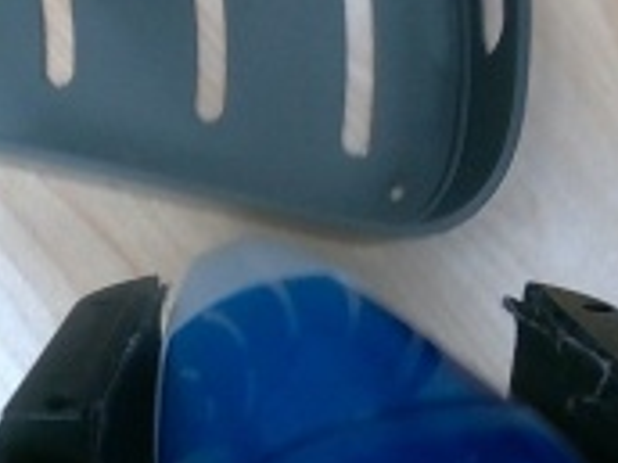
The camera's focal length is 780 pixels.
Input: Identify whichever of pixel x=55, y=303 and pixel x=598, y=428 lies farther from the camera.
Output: pixel x=55, y=303
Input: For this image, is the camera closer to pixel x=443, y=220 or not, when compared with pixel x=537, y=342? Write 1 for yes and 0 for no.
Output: 0
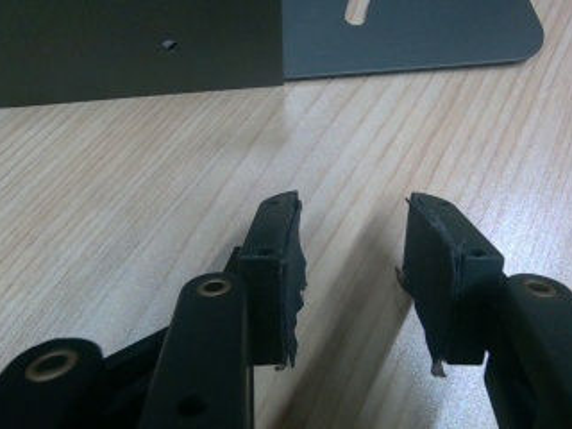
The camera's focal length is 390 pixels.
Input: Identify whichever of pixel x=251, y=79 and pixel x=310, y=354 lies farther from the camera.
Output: pixel x=251, y=79
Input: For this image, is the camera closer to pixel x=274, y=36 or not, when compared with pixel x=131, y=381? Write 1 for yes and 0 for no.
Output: 0
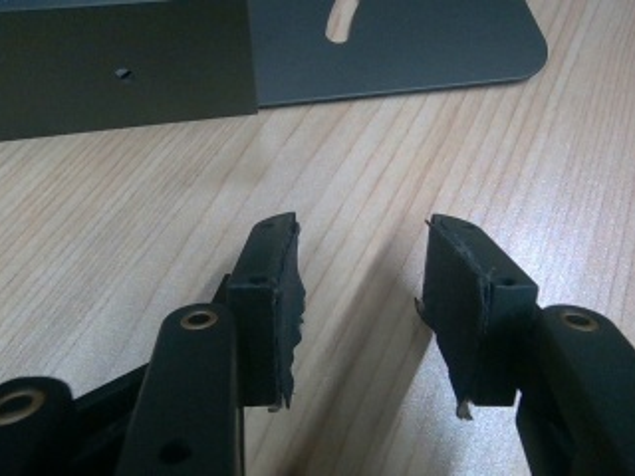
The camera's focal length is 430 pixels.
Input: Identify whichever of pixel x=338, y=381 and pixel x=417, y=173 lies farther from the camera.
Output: pixel x=417, y=173
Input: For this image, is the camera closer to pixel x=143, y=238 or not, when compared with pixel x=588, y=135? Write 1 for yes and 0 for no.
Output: 1
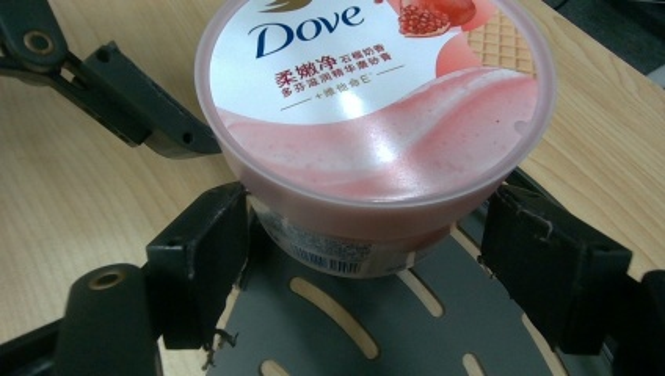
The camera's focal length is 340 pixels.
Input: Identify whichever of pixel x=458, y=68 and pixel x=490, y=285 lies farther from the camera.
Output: pixel x=490, y=285
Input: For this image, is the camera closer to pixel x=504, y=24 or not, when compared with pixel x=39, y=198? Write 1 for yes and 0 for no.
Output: 1
